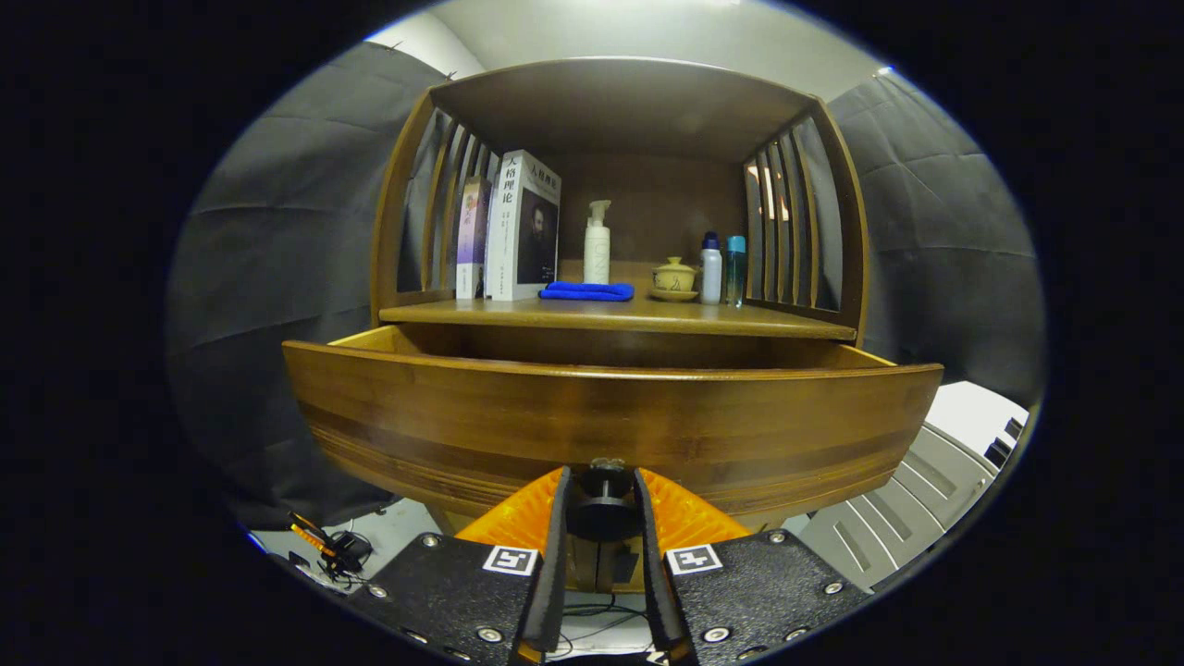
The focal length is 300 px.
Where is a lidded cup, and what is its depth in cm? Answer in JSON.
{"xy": [674, 278], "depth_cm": 47.8}
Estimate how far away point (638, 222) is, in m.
0.584
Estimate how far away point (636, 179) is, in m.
0.560
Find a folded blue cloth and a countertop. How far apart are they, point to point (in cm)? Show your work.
Folded blue cloth: at (586, 291), depth ≈ 46.4 cm
Countertop: at (629, 316), depth ≈ 27.7 cm
Offset in the image plane ≈ 8.1 cm
Depth offset = 46.4 - 27.7 = 18.7 cm
Total distance = √(offset in the image plane² + depth offset²) = √(8.1² + 18.7²) = 20.4 cm
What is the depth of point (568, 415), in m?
0.142
